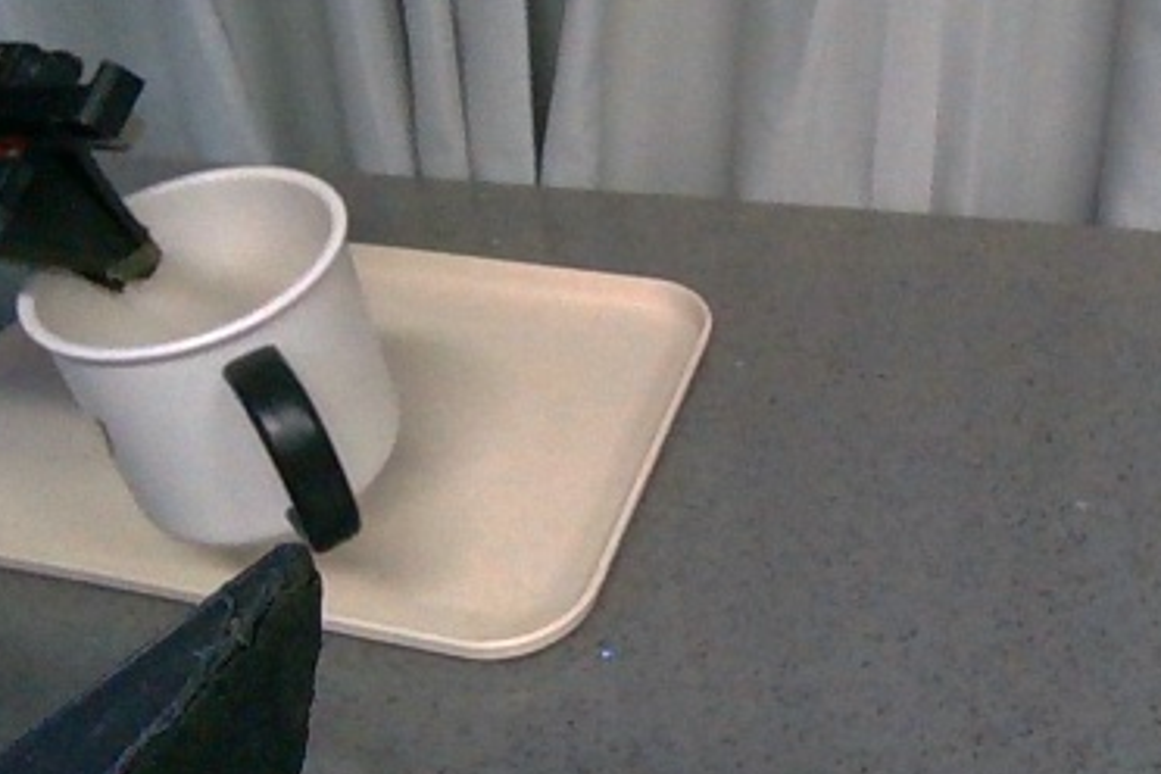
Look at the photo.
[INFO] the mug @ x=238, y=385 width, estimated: 9.5 cm
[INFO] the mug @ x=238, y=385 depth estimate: 36.5 cm
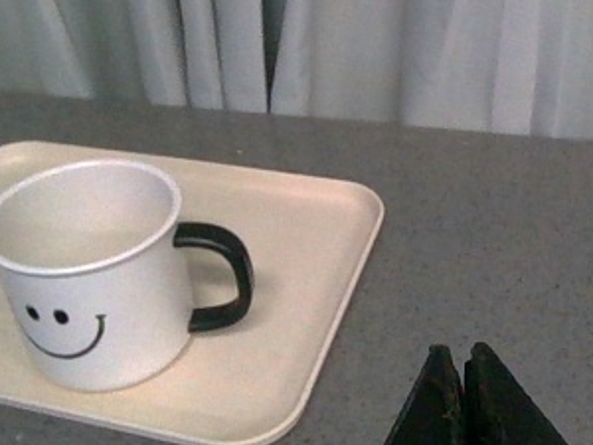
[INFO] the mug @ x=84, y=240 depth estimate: 43.9 cm
